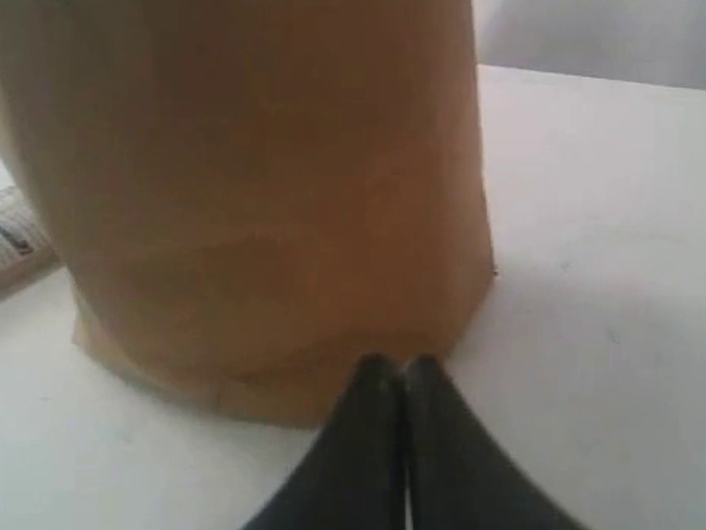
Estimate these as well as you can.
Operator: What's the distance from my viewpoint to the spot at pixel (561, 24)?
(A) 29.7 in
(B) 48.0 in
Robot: A
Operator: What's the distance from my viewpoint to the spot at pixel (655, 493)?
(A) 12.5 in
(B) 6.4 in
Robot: A
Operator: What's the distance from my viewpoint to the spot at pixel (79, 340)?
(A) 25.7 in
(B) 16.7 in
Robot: B
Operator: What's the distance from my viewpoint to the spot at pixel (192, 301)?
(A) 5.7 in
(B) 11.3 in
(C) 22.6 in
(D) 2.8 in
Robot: B
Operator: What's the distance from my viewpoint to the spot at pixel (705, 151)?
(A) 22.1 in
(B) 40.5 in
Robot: A
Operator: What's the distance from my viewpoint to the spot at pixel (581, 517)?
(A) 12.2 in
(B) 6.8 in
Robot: A
